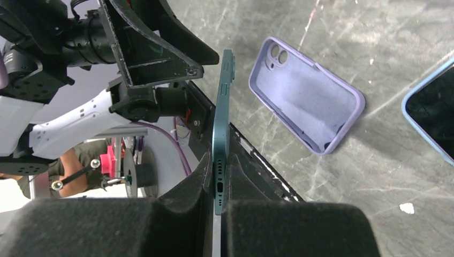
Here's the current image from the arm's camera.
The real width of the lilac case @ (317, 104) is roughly 7.7 cm.
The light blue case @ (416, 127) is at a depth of 16.8 cm.
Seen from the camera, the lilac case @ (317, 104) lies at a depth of 24.6 cm.
